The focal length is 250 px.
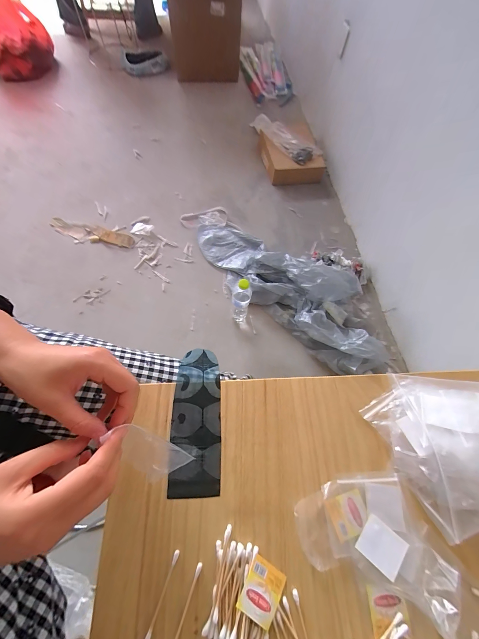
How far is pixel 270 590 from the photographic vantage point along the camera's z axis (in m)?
0.254

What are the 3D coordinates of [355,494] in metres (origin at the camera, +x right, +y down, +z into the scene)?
(0.135, 0.204, 0.294)

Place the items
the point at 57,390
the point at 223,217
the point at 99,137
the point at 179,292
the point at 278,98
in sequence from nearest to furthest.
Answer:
the point at 57,390, the point at 179,292, the point at 223,217, the point at 99,137, the point at 278,98

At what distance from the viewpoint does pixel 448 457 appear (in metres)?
0.276

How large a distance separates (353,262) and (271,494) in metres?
0.964

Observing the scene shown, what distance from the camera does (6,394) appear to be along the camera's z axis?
31.2 cm

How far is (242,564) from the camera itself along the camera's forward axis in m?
0.259

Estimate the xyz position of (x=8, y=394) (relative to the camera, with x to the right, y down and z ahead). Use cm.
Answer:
(-28.6, 9.3, 31.3)

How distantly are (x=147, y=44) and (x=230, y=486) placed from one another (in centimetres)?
254.8

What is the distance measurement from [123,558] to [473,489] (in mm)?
369

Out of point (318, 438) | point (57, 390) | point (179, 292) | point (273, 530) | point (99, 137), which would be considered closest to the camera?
point (57, 390)

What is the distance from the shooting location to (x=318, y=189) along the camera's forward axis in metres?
1.226

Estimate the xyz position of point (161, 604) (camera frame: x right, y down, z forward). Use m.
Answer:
(-0.077, 0.281, 0.249)

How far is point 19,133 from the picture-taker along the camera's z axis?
4.558ft

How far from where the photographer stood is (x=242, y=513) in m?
0.279

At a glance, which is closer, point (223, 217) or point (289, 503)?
point (289, 503)

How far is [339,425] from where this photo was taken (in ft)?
1.073

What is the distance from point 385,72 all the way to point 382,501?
1.252 m

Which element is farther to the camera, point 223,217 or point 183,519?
point 223,217

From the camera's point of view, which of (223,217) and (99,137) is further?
(99,137)

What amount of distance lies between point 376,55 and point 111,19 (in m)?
1.888

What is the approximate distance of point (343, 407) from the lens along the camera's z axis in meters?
0.338

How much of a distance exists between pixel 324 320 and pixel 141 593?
760 millimetres
